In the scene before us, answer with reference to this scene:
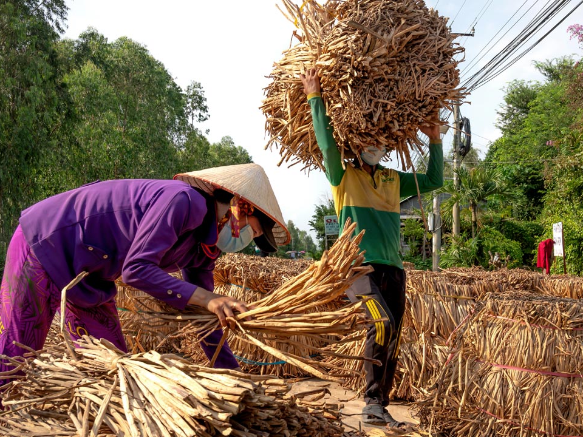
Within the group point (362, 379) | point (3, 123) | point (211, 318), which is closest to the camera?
point (211, 318)

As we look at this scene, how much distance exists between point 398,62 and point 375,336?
1.57 metres

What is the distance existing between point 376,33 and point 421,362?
229 cm

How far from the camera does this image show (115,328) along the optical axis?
2623 millimetres

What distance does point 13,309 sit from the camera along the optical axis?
232cm

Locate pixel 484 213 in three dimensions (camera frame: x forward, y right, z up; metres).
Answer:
(19.00, 6.68, 0.18)

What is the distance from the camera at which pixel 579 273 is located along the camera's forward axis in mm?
11697

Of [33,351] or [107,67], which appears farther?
[107,67]

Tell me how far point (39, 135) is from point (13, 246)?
18485mm

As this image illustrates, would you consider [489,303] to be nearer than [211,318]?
No

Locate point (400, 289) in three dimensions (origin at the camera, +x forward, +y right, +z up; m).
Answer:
(3.32, 0.65, -0.42)

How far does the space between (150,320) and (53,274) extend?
0.42m

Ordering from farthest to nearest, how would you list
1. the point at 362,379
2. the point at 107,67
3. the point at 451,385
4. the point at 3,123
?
the point at 107,67
the point at 3,123
the point at 362,379
the point at 451,385

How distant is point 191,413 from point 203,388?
0.08 m

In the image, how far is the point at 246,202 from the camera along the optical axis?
2.42 meters

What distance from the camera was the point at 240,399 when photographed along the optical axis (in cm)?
155

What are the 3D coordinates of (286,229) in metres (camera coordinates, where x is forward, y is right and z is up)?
(2.66, -0.02, -0.05)

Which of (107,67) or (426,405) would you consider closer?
(426,405)

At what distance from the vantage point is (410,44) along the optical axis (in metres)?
3.24

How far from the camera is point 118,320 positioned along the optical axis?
2.66 m

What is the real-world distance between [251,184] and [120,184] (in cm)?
54

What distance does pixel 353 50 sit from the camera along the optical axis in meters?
3.10

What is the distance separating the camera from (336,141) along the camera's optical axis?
3.33 meters
